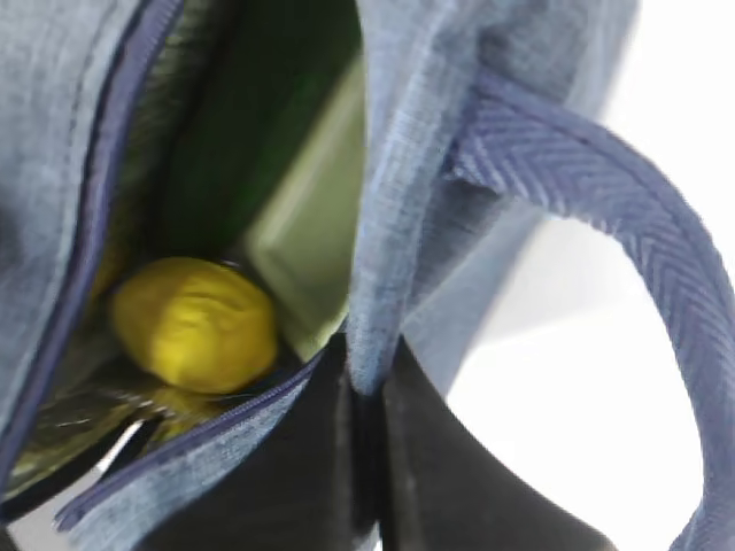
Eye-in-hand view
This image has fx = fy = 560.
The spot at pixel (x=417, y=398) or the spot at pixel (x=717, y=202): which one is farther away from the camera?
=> Between the spot at pixel (x=717, y=202) and the spot at pixel (x=417, y=398), the one that lies farther from the camera is the spot at pixel (x=717, y=202).
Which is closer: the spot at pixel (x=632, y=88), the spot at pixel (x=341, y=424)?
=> In this photo, of the spot at pixel (x=632, y=88) and the spot at pixel (x=341, y=424), the one closer to the camera is the spot at pixel (x=341, y=424).
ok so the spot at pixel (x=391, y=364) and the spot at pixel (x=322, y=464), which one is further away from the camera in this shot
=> Of the spot at pixel (x=391, y=364) and the spot at pixel (x=322, y=464), the more remote from the camera is the spot at pixel (x=391, y=364).
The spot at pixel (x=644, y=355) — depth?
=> The camera sees the spot at pixel (x=644, y=355) at a depth of 22.3 cm.
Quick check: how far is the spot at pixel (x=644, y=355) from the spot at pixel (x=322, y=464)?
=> The spot at pixel (x=322, y=464) lies at a distance from the spot at pixel (x=644, y=355) of about 18.9 cm.
